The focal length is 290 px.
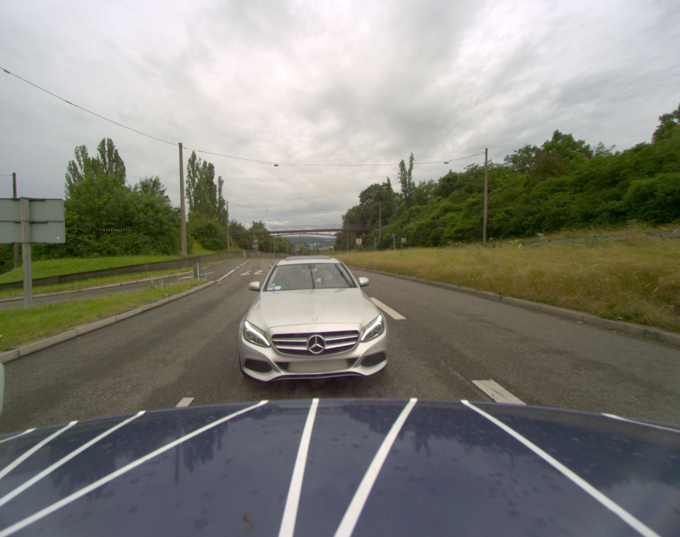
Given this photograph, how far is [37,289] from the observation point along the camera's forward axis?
15912mm

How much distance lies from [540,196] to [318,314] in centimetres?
3489

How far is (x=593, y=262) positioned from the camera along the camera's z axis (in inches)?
304

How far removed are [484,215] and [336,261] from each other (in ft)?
61.5

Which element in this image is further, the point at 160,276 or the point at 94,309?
the point at 160,276

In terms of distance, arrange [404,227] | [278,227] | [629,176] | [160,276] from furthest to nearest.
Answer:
[278,227] → [404,227] → [629,176] → [160,276]

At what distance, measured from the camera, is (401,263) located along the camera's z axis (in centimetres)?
1681

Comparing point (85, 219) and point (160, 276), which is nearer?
point (160, 276)

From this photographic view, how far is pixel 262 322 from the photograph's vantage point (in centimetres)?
343

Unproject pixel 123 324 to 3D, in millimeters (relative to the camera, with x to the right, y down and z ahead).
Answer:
(-5407, 1392, 6868)

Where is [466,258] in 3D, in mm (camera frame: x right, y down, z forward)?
(5421, -476, 13143)

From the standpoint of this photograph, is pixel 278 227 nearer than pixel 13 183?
No

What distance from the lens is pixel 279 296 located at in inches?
209

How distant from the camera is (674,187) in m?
20.3

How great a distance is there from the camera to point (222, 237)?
51.0 meters

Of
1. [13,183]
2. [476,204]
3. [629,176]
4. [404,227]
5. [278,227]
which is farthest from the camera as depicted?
[278,227]

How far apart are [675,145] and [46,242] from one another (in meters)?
38.4

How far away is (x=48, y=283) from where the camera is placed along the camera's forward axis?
17.1m

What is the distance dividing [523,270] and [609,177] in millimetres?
24729

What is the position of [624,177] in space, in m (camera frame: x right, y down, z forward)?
(22.46, -7.27, 24.76)

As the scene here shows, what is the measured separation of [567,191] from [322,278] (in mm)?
34630

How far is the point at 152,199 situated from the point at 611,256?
33.4m

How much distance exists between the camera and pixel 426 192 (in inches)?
3152
